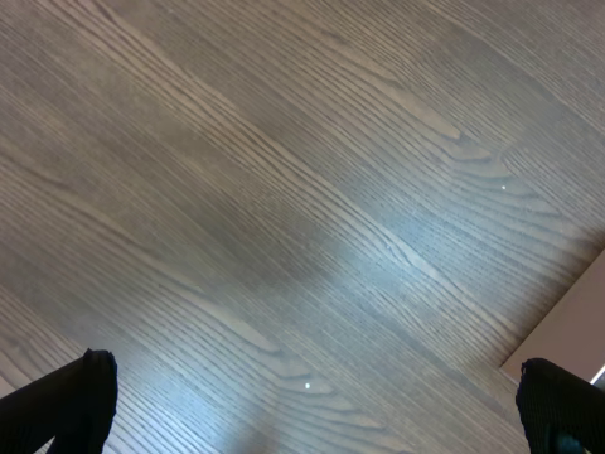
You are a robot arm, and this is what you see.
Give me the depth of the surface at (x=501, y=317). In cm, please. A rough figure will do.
41
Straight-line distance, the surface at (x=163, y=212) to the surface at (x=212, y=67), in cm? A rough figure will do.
15
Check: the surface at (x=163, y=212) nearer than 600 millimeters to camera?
yes
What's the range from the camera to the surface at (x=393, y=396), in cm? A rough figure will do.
41
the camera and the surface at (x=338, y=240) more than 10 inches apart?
yes
